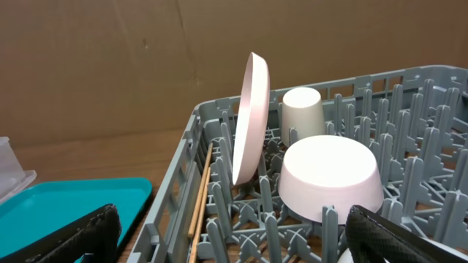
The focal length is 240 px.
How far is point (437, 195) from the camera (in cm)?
28.7
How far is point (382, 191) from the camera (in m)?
0.25
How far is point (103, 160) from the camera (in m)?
0.56
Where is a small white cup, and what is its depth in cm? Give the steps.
Pixel: (303, 109)
Edge pixels: (281, 118), (322, 113)
Apparent span = √((322 - 281)² + (118 - 113)²) = 41 px
Actual span ≈ 6.1 cm
Distance = focal length × actual span / apparent span = 240 × 6.1 / 41 = 35.7 cm
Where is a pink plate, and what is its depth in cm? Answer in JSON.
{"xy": [252, 117], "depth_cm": 25.2}
